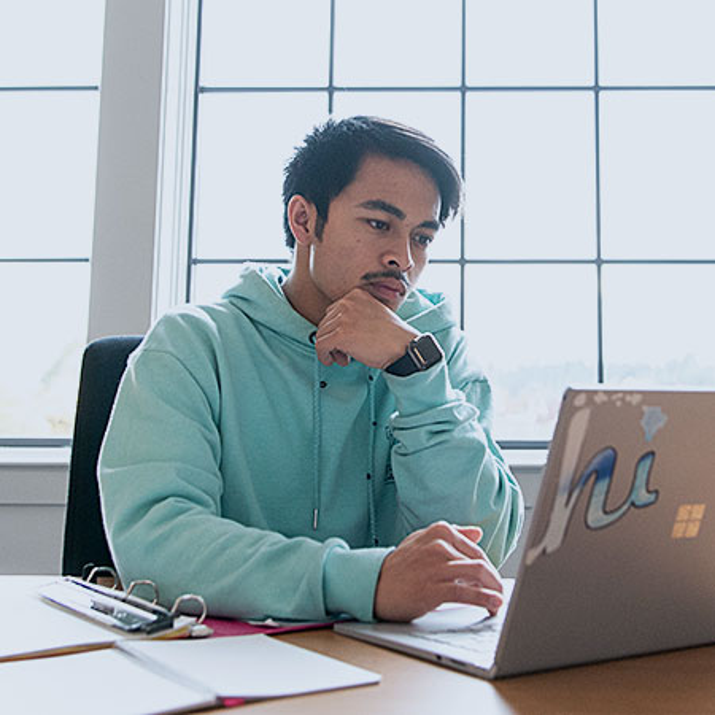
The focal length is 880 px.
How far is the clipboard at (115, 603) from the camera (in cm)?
82.5
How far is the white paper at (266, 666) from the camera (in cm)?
65.8
